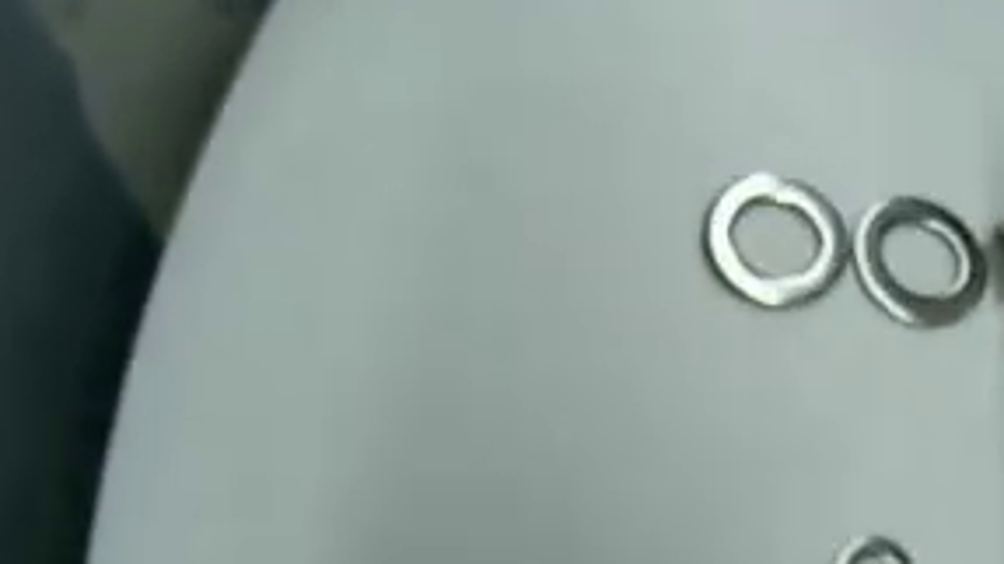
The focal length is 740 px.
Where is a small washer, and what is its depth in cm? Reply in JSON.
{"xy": [764, 187], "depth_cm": 17.9}
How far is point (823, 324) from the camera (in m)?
0.17
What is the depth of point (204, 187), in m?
0.19
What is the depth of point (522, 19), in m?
0.20
